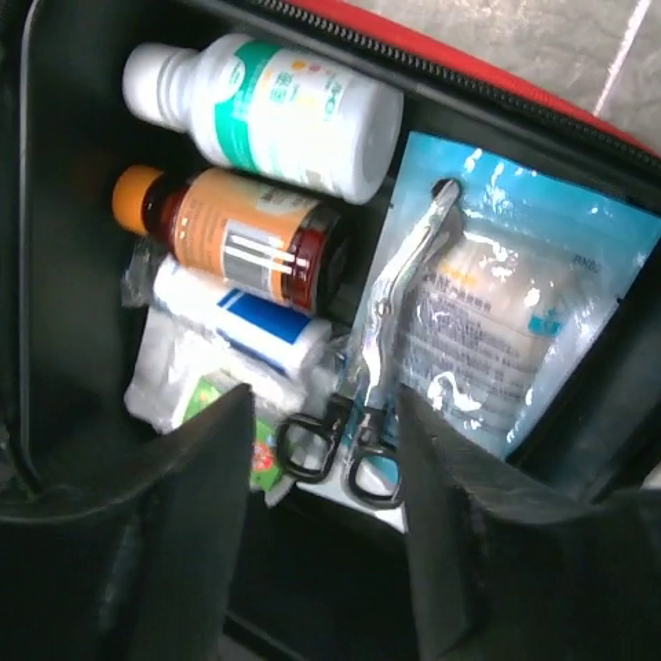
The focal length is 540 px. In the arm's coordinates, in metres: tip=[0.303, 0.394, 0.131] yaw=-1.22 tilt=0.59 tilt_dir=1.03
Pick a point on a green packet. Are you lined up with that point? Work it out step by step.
Green packet: at (267, 474)
Going straight down, the gripper lands at: (416, 292)
Error right in the picture ~ -0.063 m
Error up in the picture ~ -0.095 m
Picture right, in the arm's axes = (cos(yaw), sin(yaw)) = (cos(-1.22), sin(-1.22)) = (0.344, -0.939)
Picture up, in the arm's axes = (-sin(yaw), cos(yaw)) = (0.939, 0.344)
Move = error right * picture right + error up * picture up = -0.063 * (0.344, -0.939) + (-0.095) * (0.939, 0.344) = (-0.111, 0.026) m
Target = tip + move = (0.303, 0.394) + (-0.111, 0.026) = (0.192, 0.420) m
Length of the move = sqrt((-0.111)**2 + 0.026**2) = 0.114 m
Lined up (within 0.02 m)? 0.114 >= 0.02, so no
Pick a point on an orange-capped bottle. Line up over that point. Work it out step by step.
Orange-capped bottle: at (273, 241)
Going straight down, the gripper lands at: (416, 292)
Error right in the picture ~ -0.045 m
Error up in the picture ~ 0.026 m
Picture right, in the arm's axes = (cos(yaw), sin(yaw)) = (cos(-1.22), sin(-1.22)) = (0.344, -0.939)
Picture up, in the arm's axes = (-sin(yaw), cos(yaw)) = (0.939, 0.344)
Move = error right * picture right + error up * picture up = -0.045 * (0.344, -0.939) + 0.026 * (0.939, 0.344) = (0.009, 0.051) m
Target = tip + move = (0.303, 0.394) + (0.009, 0.051) = (0.312, 0.445) m
Length of the move = sqrt(0.009**2 + 0.051**2) = 0.052 m
Lined up before moving (within 0.02 m)? 0.052 >= 0.02, so no
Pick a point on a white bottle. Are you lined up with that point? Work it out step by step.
White bottle: at (273, 110)
Going straight down, the gripper lands at: (416, 292)
Error right in the picture ~ -0.040 m
Error up in the picture ~ 0.071 m
Picture right, in the arm's axes = (cos(yaw), sin(yaw)) = (cos(-1.22), sin(-1.22)) = (0.344, -0.939)
Picture up, in the arm's axes = (-sin(yaw), cos(yaw)) = (0.939, 0.344)
Move = error right * picture right + error up * picture up = -0.040 * (0.344, -0.939) + 0.071 * (0.939, 0.344) = (0.053, 0.062) m
Target = tip + move = (0.303, 0.394) + (0.053, 0.062) = (0.356, 0.456) m
Length of the move = sqrt(0.053**2 + 0.062**2) = 0.082 m
Lined up (within 0.02 m)? 0.082 >= 0.02, so no
